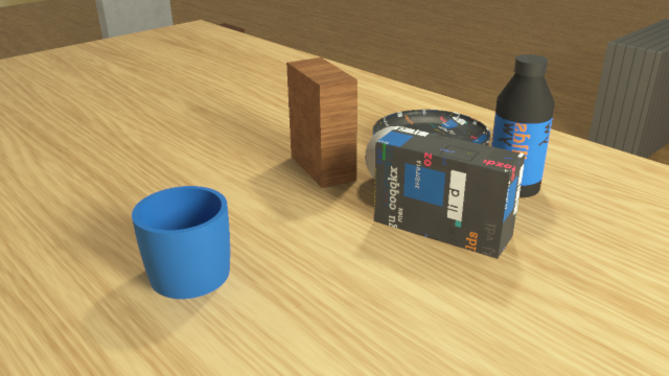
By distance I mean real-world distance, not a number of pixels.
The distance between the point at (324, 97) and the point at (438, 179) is 14.9cm.
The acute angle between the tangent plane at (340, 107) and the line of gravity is 0°.
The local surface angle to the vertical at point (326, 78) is 89°.
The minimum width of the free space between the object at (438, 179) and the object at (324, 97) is 6.1cm.
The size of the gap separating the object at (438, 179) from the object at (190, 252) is 14.4cm.
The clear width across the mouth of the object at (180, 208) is 6.6cm.
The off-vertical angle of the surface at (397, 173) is 0°.
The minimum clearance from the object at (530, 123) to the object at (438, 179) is 7.1cm.
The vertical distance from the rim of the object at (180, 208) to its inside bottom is 6.1cm.
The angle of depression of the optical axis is 29°.
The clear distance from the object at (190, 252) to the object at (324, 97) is 14.8cm.
